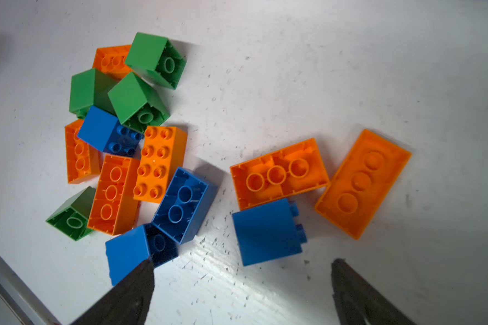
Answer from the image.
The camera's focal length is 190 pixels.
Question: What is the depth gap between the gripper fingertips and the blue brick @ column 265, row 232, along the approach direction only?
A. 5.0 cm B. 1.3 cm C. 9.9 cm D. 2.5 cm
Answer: D.

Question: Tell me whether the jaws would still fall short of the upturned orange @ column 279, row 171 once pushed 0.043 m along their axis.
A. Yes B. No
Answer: A.

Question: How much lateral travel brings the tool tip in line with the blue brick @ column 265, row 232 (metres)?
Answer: Right by 0.015 m.

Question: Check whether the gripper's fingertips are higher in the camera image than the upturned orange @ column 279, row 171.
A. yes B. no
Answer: B.

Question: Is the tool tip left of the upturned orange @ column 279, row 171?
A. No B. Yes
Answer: B.

